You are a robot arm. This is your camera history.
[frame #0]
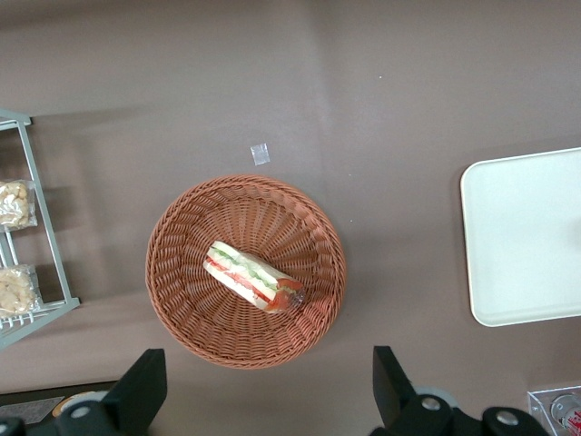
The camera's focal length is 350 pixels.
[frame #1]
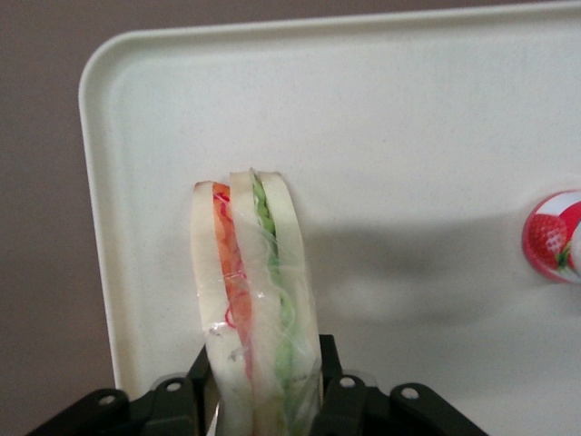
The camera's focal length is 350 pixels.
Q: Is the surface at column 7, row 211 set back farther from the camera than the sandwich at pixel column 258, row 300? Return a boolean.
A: true
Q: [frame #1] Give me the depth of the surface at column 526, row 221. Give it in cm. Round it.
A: approximately 19 cm
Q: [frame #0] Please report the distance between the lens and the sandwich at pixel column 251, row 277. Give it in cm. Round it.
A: approximately 48 cm
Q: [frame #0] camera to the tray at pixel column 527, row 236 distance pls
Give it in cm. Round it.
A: approximately 55 cm
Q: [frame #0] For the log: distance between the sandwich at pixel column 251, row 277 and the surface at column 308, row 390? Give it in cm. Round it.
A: approximately 25 cm
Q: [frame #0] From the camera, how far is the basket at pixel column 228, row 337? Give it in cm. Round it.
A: approximately 57 cm
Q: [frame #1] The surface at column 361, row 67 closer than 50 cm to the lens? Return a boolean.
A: true
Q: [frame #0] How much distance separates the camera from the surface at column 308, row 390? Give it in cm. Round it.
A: approximately 59 cm
